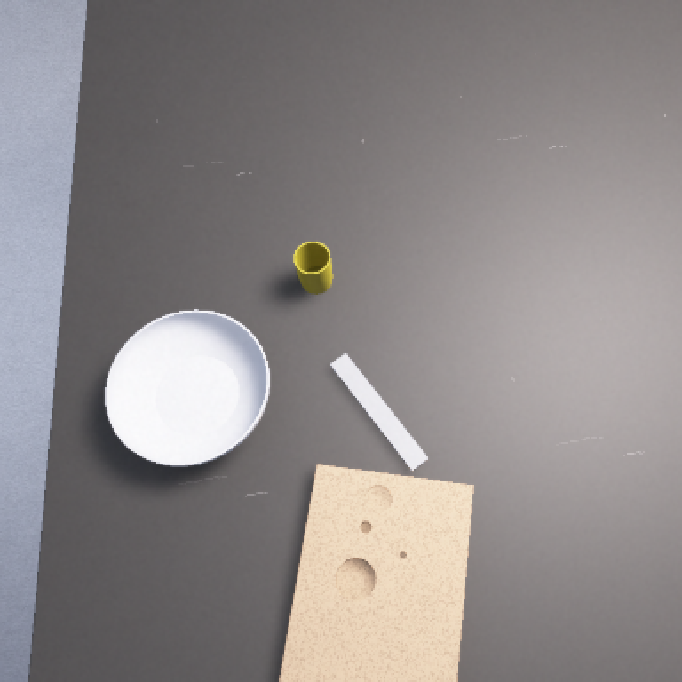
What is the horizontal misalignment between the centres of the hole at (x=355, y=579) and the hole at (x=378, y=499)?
73 millimetres
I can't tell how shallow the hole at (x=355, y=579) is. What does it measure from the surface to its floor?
10 millimetres
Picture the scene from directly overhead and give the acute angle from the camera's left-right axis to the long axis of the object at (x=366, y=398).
54°
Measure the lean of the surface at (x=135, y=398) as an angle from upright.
60°
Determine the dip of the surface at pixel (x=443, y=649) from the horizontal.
0°
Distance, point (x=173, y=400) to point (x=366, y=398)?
196 millimetres
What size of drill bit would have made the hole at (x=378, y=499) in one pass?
25 millimetres
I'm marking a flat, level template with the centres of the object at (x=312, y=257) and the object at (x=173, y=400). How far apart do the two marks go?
176 millimetres
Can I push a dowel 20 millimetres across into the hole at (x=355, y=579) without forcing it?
yes
